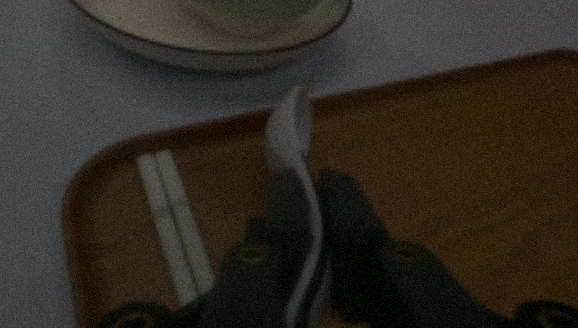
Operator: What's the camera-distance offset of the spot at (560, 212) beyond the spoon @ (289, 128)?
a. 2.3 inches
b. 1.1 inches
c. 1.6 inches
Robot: a
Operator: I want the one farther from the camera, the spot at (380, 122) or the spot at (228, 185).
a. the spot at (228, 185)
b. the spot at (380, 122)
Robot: b
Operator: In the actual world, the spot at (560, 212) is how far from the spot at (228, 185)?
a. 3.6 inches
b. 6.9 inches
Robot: b
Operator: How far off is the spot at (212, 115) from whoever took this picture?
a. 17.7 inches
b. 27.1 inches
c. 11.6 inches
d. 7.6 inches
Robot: d
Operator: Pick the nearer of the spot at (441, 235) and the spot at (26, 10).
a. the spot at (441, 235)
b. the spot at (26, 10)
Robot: a
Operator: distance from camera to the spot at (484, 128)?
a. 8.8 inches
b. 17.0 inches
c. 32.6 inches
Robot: a
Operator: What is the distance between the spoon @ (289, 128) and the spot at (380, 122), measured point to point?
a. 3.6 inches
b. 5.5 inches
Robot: a
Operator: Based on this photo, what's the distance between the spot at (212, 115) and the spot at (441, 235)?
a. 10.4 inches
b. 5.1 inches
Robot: b
